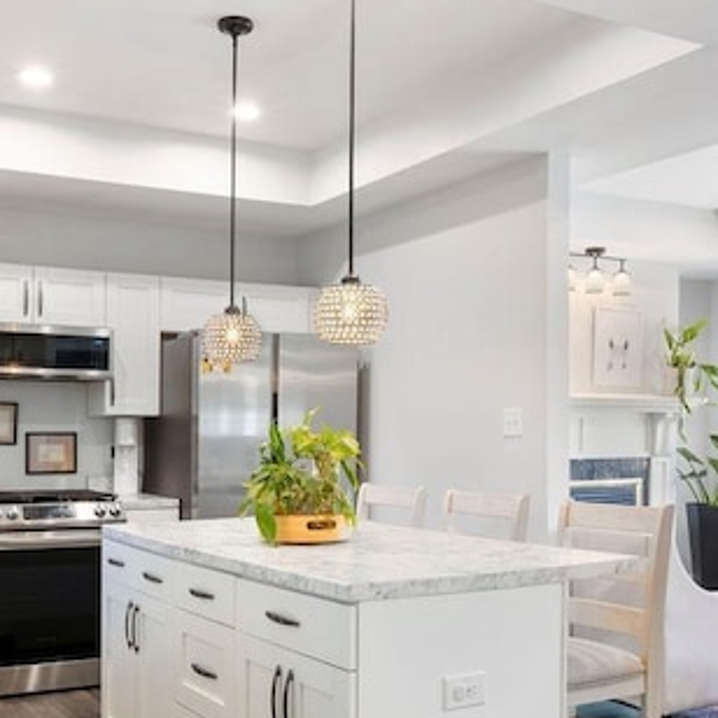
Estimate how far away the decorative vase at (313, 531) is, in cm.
301.8
